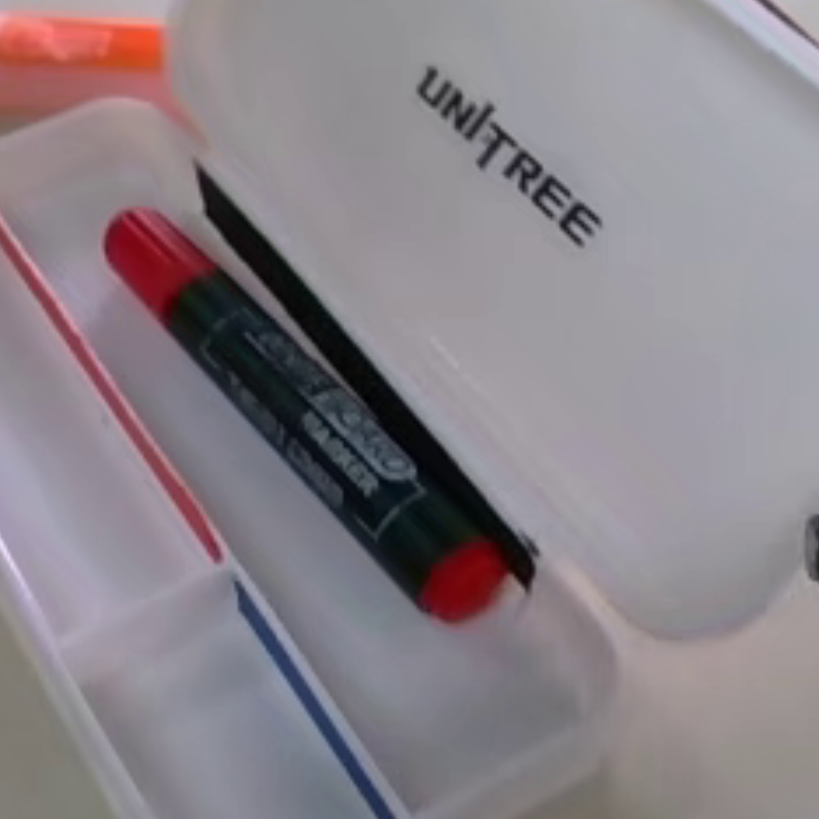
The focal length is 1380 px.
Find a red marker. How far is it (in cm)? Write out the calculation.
Location: (414, 530)
Endpoints: (270, 443), (334, 383)
Span in the image = √((334 − 270)² + (443 − 383)²) = 88 px
True span ≈ 1.7 cm
Depth = focal length × true span / span in the image = 1380 × 1.7 / 88 = 26.7 cm
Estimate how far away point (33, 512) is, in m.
0.279
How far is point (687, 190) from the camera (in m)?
0.225
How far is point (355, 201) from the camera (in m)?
0.284
